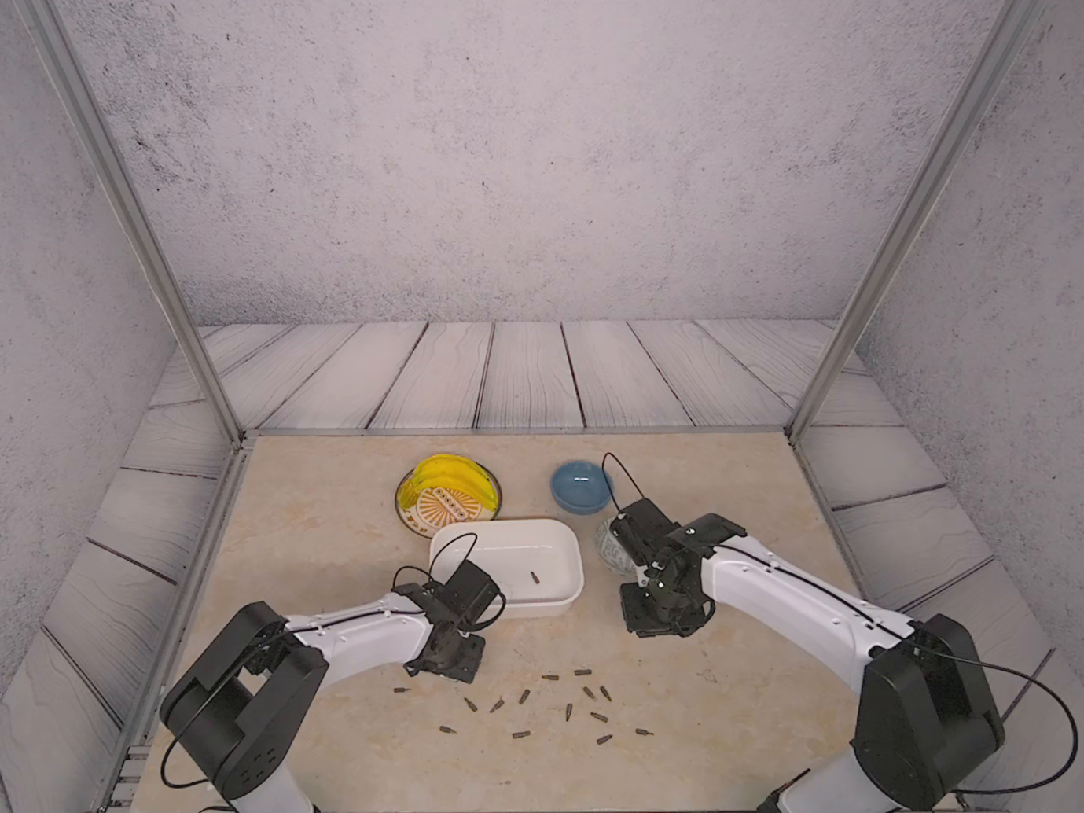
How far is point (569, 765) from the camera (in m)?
0.822
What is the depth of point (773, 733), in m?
0.848
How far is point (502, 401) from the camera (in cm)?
120.7
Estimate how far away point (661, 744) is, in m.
0.835
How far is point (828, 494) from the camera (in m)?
1.184
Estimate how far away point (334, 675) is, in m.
0.522
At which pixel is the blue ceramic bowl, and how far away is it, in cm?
(580, 488), 112.0 cm
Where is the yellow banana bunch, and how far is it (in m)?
(459, 471), 1.085 m
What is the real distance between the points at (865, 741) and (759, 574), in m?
0.154
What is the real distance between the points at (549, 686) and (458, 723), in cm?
14.4
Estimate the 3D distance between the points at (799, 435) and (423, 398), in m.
0.795
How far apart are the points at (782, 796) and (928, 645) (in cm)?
27.8
